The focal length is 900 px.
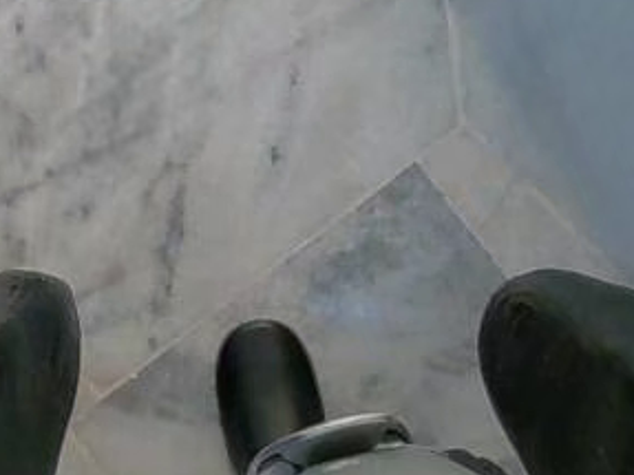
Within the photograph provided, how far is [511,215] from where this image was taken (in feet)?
2.178

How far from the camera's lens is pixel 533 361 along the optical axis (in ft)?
0.310

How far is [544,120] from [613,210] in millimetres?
82

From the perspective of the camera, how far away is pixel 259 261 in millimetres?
646

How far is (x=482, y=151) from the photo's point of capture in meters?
0.662

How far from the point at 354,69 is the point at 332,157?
65mm

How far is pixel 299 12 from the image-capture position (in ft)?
2.130

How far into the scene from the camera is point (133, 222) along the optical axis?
0.637 meters

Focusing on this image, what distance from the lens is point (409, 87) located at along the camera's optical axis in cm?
65.7

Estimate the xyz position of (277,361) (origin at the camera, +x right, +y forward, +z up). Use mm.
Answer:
(-28, 625, -86)

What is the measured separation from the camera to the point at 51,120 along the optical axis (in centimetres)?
63.1

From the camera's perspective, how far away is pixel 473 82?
0.662 meters

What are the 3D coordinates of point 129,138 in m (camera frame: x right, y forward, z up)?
(-0.134, 0.637, 0.071)

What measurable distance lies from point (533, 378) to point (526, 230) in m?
0.584

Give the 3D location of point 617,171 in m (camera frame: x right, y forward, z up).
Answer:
(0.215, 0.672, 0.048)

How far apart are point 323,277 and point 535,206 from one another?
161 millimetres

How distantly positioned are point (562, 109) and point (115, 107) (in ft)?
1.052

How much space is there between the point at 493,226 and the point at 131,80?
11.04 inches
